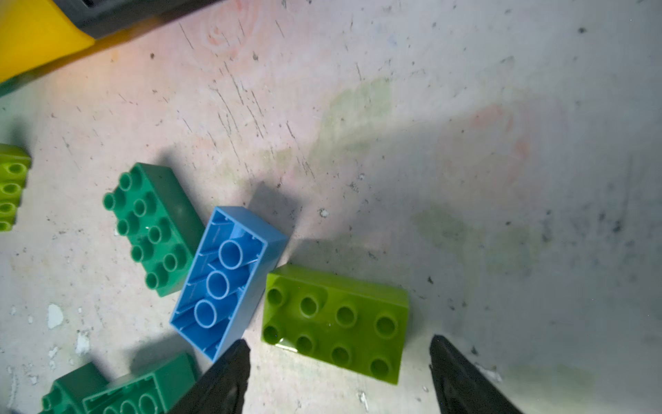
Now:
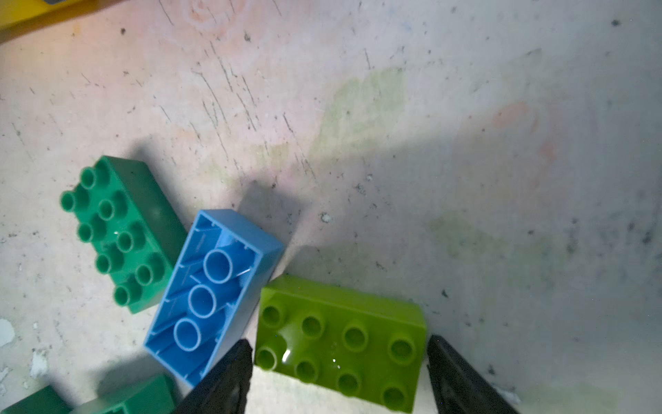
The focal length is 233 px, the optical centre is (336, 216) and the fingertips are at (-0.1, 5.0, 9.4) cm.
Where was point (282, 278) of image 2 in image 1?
[286, 267]
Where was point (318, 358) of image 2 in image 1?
[315, 334]
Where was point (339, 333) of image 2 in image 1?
[332, 312]
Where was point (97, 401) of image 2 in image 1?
[130, 376]
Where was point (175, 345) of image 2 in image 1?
[196, 323]
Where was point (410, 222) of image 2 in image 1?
[398, 216]
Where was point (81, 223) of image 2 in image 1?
[119, 219]
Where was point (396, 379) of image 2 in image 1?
[381, 352]
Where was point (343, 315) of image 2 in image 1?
[335, 296]
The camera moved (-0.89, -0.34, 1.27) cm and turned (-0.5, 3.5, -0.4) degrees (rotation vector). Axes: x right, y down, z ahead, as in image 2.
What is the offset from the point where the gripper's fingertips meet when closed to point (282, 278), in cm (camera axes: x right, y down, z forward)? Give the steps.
In image 1: (286, 267)
Lens distortion: small
Corrected for the turn = (286, 267) rotated by (0.5, -3.5, 0.4) degrees = (271, 265)
Disparity in y = 265 - 278 = -13 px
Pixels from centre = 265 - 216 = 49 px
Depth = (focal length * move down - pixels from centre * move ahead) / disparity = (233 * (-0.34) - 49 * 1.27) / (-13) = (-79.22 - 62.23) / (-13) = -141.45 / (-13) = 10.9 cm
Right of the camera: about -2.5 cm
Down from the camera: about 2.7 cm
From the fingertips = (right, down, depth) - fingertips = (-2.5, 2.7, 10.9) - (-0.1, 5.0, 9.4) = (-2.4, -2.3, 1.5) cm
Would closing now pinch that exact spot? no
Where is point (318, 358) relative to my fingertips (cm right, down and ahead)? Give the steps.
In image 1: (315, 334)
Lens distortion: small
Corrected for the turn = (315, 334) rotated by (0.5, -3.5, 0.4) degrees = (300, 332)
Disparity in y = 332 - 358 = -26 px
Pixels from centre = 332 - 216 = 116 px
Depth = (focal length * move down - pixels from centre * move ahead) / disparity = (233 * (-0.34) - 116 * 1.27) / (-26) = (-79.22 - 147.32) / (-26) = -226.54 / (-26) = 8.7 cm
Right of the camera: about -0.7 cm
Down from the camera: about 4.9 cm
From the fingertips = (right, down, depth) - fingertips = (-0.7, 4.9, 8.7) - (-0.1, 5.0, 9.4) = (-0.6, -0.1, -0.7) cm
Would closing now pinch that exact spot? yes
